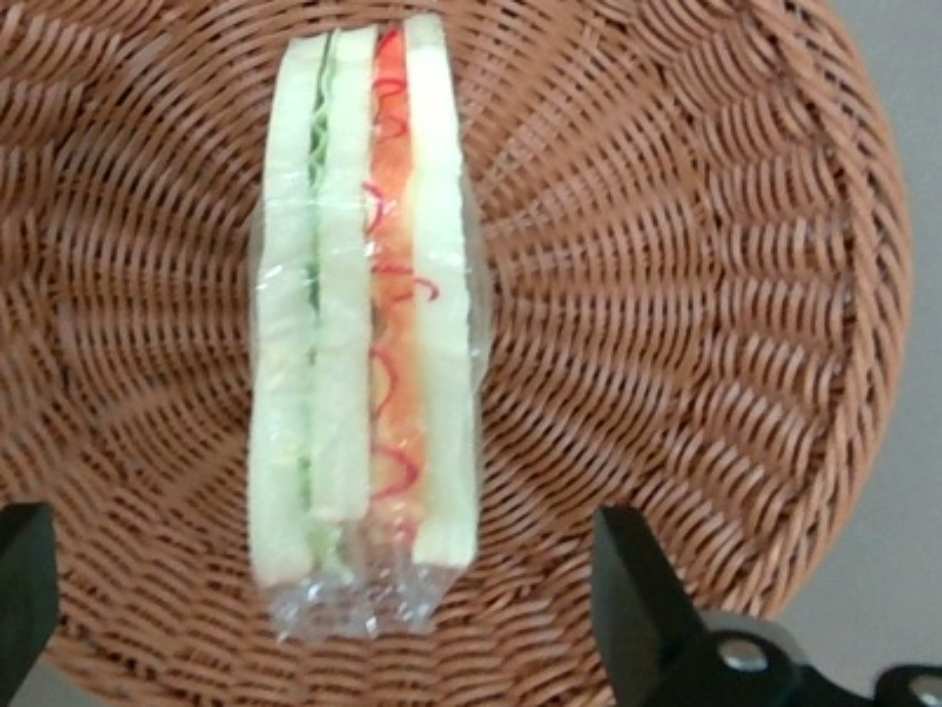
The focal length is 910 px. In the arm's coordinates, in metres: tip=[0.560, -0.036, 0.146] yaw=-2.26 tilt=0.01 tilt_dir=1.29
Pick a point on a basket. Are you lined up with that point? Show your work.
Basket: pixel (710, 240)
Spot straight below the gripper: (339, 469)
Gap right in the picture: about 0.112 m
Gap up in the picture: about 0.025 m
Picture right, in the arm's axes = (cos(yaw), sin(yaw)) = (cos(-2.26), sin(-2.26)) = (-0.636, -0.772)
Picture up, in the arm's axes = (-sin(yaw), cos(yaw)) = (0.772, -0.636)
Move = gap right * picture right + gap up * picture up = 0.112 * (-0.636, -0.772) + 0.025 * (0.772, -0.636) = (-0.052, -0.102) m
New position = tip + move = (0.560, -0.036) + (-0.052, -0.102) = (0.508, -0.138) m
Length of the move = sqrt((-0.052)^2 + (-0.102)^2) = 0.114 m
Lined up (within 0.02 m)? 0.114 >= 0.02, so no
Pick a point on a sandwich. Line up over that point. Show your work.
Sandwich: pixel (362, 299)
Spot straight below the gripper: (339, 469)
Gap right in the picture: about 0.004 m
Gap up in the picture: about 0.028 m
Picture right, in the arm's axes = (cos(yaw), sin(yaw)) = (cos(-2.26), sin(-2.26)) = (-0.636, -0.772)
Picture up, in the arm's axes = (-sin(yaw), cos(yaw)) = (0.772, -0.636)
Move = gap right * picture right + gap up * picture up = 0.004 * (-0.636, -0.772) + 0.028 * (0.772, -0.636) = (0.019, -0.021) m
New position = tip + move = (0.560, -0.036) + (0.019, -0.021) = (0.579, -0.057) m
Length of the move = sqrt(0.019^2 + (-0.021)^2) = 0.028 m
Lined up already (within 0.02 m)? 0.028 >= 0.02, so no
